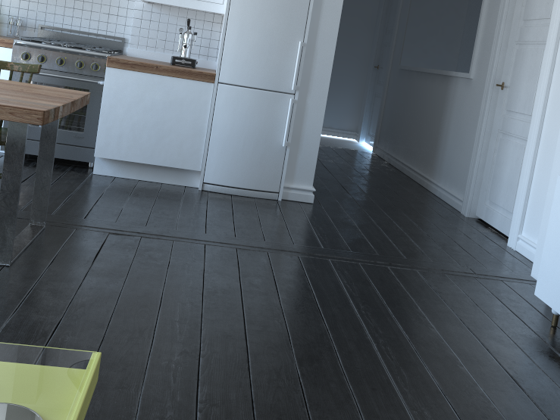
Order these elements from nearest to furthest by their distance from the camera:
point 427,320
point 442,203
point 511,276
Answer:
point 427,320 < point 511,276 < point 442,203

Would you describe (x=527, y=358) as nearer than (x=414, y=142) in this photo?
Yes

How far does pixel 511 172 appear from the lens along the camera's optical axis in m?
5.05

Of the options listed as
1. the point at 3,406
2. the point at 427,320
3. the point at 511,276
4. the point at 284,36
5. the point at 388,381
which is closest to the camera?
the point at 388,381

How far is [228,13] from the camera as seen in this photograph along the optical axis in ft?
16.2

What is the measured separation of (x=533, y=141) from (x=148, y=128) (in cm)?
274

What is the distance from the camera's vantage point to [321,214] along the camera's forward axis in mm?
4870

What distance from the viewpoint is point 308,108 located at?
16.4 feet

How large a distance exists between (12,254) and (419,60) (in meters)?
5.37

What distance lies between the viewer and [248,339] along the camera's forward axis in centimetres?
266

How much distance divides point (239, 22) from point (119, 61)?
0.91m

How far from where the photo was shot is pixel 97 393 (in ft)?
6.95

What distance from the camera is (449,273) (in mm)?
3925

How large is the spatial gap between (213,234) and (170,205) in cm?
61

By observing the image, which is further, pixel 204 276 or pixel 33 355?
pixel 33 355

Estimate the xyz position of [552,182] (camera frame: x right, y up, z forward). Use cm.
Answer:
(163, 17, 397)

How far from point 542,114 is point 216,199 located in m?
2.35

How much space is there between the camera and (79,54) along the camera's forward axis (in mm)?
4848

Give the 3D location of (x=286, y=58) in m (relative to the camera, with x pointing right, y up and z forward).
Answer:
(0.04, 1.11, 4.82)

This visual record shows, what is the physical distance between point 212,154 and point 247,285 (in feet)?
6.31

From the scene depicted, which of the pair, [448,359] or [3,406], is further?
[3,406]

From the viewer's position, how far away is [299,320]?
9.55 ft

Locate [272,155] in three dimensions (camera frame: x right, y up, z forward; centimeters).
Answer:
(-6, 41, 499)
